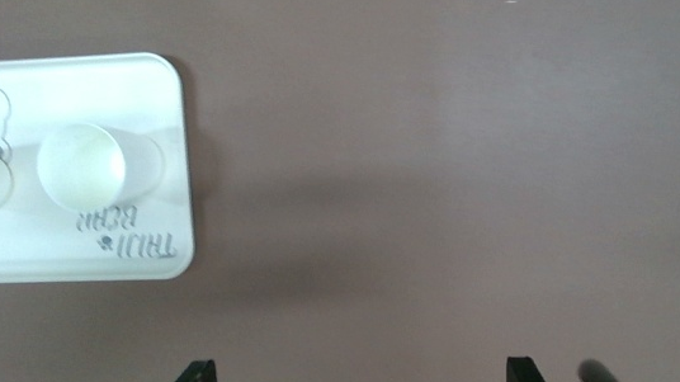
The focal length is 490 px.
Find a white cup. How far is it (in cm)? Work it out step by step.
Pixel: (93, 166)
Endpoints: (100, 127), (100, 208)
Apparent span = 208 - 127 = 81 px
Real span ≈ 7.4 cm
Distance from the camera = focal length × real span / apparent span = 490 × 7.4 / 81 = 44.8 cm
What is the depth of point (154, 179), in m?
0.476
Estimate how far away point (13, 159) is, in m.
0.490
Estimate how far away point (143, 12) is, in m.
0.469
